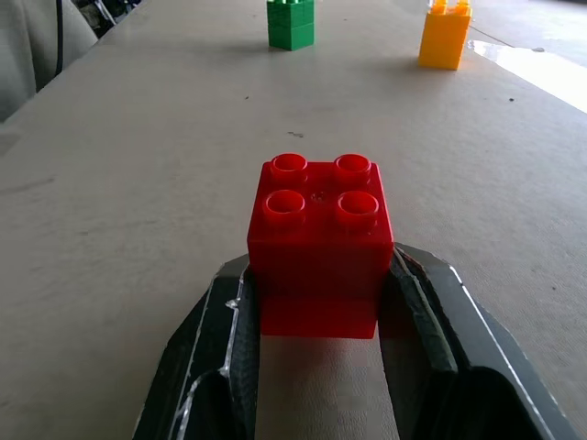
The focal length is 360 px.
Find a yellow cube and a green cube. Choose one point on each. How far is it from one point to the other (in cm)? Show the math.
Yellow cube: pixel (444, 34), depth: about 25.1 cm
Green cube: pixel (292, 23), depth: about 29.6 cm
Difference across the image: about 11.1 cm
Depth difference = 29.6 - 25.1 = 4.5 cm
Straight-line distance = sqrt(difference across the image^2 + depth difference^2) = sqrt(11.1^2 + 4.5^2) = 12.0 cm
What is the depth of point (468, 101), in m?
0.220
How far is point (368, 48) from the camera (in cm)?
30.6
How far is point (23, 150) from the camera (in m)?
0.194
